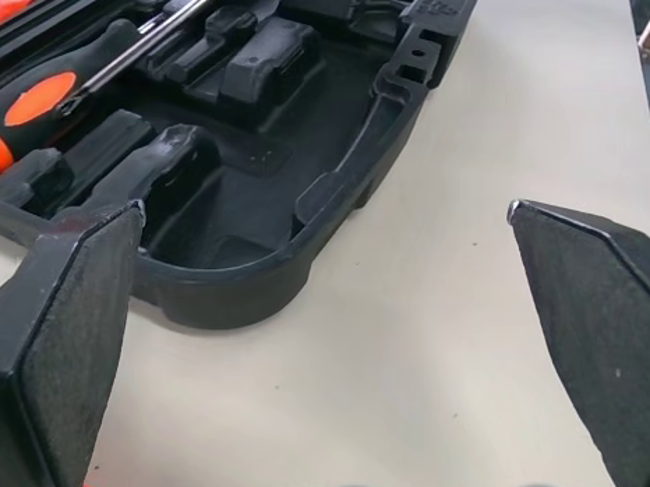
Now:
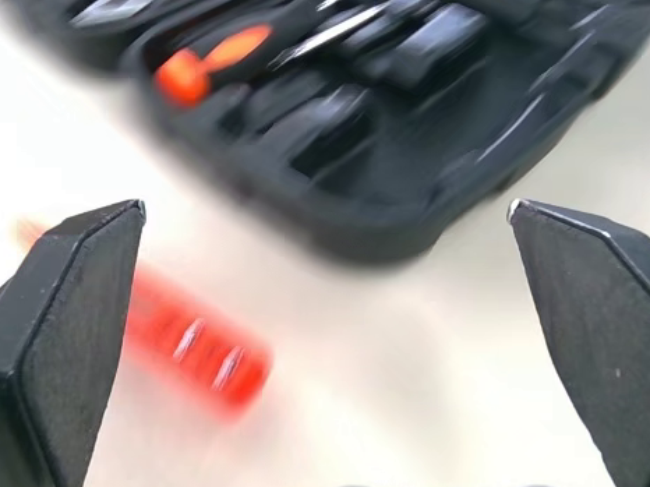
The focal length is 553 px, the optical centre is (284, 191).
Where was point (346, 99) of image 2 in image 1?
[178, 137]
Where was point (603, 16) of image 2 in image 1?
[420, 5]
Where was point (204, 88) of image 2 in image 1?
[8, 151]
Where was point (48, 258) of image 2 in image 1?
on the gripper
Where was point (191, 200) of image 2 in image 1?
hidden
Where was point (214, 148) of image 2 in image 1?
[26, 228]
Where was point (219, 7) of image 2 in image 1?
[11, 56]
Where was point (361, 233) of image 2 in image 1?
[221, 293]
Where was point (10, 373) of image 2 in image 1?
on the gripper
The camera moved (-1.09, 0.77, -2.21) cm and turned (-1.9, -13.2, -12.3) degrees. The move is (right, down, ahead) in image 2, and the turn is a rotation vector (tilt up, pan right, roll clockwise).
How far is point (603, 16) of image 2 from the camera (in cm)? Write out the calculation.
Match in image 1: (420, 5)
Lens distortion: small
Without the rotation = (420, 5) rotated by (1.9, 13.2, 12.3) degrees = (612, 16)
Shift in x = 612 − 603 = 9 px, too small to triangulate
Depth ≈ 23.1 cm
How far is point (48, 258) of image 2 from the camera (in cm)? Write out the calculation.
Match in image 1: it moves with the camera, so can't triangulate
Depth ≈ 7.2 cm
